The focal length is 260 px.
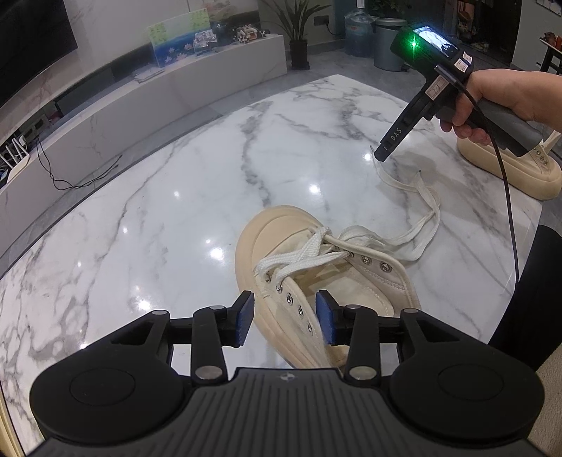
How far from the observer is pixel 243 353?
23.1 centimetres

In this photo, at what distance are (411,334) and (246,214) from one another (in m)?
0.279

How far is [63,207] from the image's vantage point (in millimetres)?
1045

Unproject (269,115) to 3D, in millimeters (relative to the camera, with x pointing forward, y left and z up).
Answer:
(475, 33, 230)

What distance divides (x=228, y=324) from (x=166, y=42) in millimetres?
1698

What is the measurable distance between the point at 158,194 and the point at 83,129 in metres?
1.158

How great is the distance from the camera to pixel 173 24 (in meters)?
1.065

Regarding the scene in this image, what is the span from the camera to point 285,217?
0.800 feet

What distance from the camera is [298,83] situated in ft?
4.838

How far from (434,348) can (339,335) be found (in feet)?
0.148

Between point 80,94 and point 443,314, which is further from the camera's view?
point 80,94

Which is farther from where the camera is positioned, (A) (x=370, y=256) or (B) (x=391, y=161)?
(B) (x=391, y=161)

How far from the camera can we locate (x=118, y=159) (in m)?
1.200

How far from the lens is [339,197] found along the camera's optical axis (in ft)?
1.101

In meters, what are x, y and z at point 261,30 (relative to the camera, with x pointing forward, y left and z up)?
(1.340, 0.164, 1.342)

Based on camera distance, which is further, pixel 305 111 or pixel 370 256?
pixel 305 111

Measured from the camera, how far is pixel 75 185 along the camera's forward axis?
112.1cm
